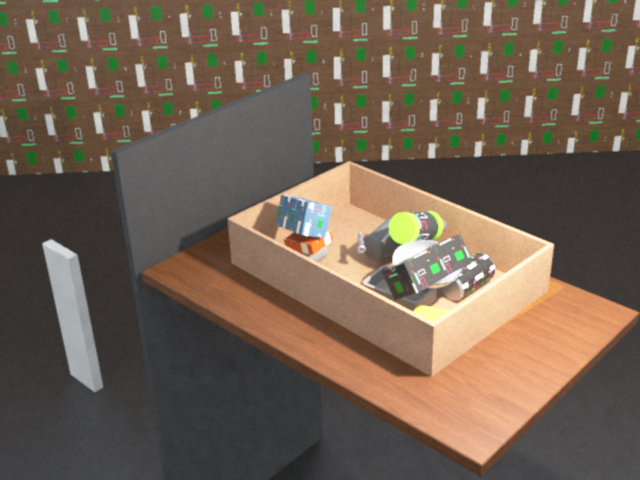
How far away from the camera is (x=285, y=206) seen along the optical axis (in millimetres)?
2031

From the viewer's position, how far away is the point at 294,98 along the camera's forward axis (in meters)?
2.29

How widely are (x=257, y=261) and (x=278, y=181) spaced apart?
39.3 centimetres

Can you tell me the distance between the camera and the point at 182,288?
201.9 centimetres

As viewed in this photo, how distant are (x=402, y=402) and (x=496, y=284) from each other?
0.31 metres

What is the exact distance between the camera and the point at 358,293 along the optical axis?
5.900ft

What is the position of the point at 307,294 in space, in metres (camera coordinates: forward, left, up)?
(1.929, 0.027, -0.117)

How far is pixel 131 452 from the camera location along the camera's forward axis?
2914 millimetres

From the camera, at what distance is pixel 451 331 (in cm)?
172.5

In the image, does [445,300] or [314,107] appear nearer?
[445,300]

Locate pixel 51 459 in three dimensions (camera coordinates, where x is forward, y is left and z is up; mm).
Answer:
(2896, 865, -707)

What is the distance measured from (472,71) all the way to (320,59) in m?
0.76

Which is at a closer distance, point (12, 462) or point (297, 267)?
point (297, 267)

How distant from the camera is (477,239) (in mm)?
2051

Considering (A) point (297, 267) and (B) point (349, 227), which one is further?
(B) point (349, 227)

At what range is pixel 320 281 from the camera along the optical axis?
6.156ft

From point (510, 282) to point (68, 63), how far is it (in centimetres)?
317.1
